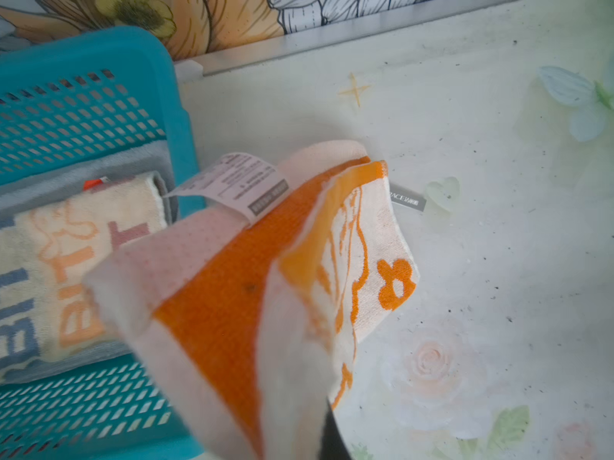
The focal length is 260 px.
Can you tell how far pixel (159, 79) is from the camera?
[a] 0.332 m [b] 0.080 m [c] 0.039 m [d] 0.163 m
d
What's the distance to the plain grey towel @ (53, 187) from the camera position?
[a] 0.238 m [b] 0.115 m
a
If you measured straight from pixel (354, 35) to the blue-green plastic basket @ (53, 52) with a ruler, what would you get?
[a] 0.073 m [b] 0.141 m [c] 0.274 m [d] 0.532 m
c
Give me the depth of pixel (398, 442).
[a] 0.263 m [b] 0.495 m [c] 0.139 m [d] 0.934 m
a
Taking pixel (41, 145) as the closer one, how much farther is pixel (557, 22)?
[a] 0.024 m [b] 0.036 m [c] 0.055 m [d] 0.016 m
c
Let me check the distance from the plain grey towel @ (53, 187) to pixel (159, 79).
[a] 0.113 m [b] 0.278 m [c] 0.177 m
c
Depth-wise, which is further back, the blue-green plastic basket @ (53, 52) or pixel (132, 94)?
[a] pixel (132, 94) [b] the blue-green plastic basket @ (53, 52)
a
